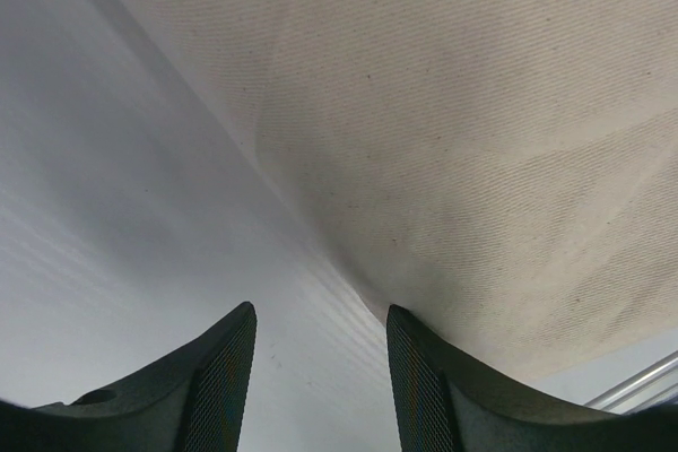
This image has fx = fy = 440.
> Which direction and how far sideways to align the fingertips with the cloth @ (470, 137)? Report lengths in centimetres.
Looks like 3.5 centimetres to the right.
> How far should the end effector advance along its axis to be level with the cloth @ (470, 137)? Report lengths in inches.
It's 0.2 inches.
